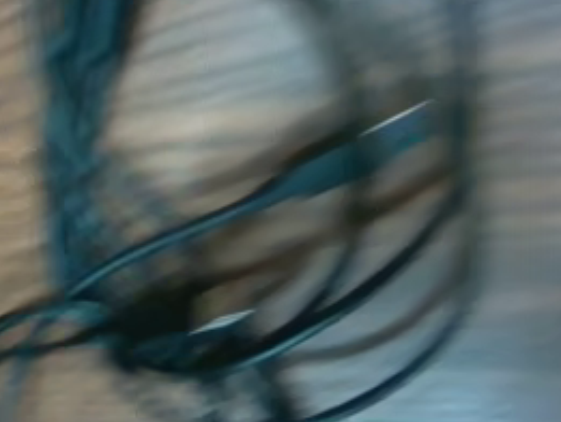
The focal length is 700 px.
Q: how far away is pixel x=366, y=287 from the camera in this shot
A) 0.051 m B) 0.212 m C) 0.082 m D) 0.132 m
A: B
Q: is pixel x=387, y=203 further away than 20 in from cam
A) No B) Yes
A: A
